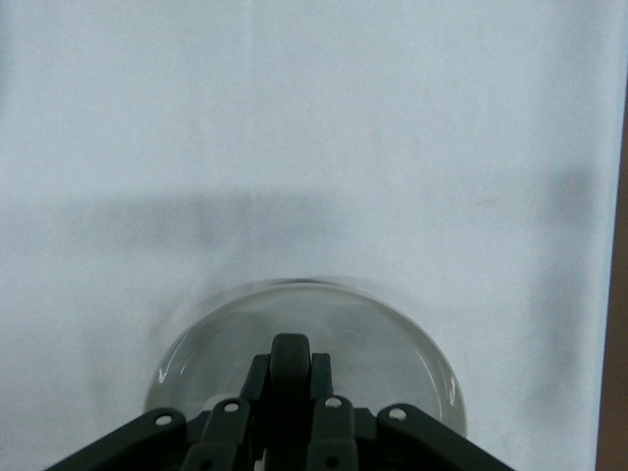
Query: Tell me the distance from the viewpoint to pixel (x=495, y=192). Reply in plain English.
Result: Its depth is about 206 mm.
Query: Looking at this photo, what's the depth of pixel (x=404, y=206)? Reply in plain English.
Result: Roughly 208 mm from the viewpoint.
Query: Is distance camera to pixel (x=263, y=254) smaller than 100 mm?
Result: No.
